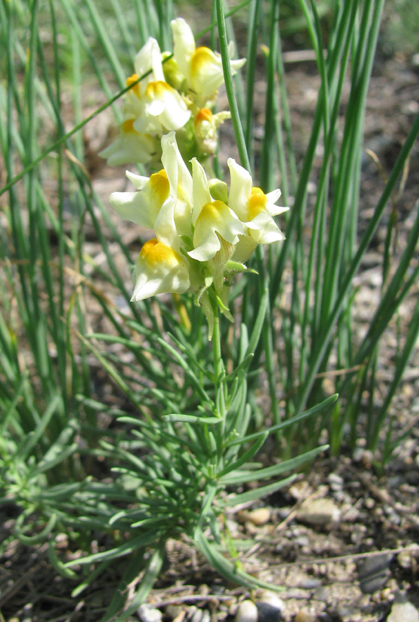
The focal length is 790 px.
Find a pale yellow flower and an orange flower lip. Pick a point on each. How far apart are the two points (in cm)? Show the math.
Pale yellow flower: at (253, 211), depth ≈ 23.0 cm
Orange flower lip: at (159, 253), depth ≈ 22.1 cm
Gap across the image ≈ 3.0 cm
Depth gap = 23.0 − 22.1 = 0.9 cm
Distance = √(gap across the image² + depth gap²) = √(3.0² + 0.9²) = 3.1 cm
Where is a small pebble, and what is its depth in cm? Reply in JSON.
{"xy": [319, 512], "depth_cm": 32.4}
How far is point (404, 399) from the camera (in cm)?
37.5
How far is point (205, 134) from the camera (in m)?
0.261
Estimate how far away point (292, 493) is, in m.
0.339
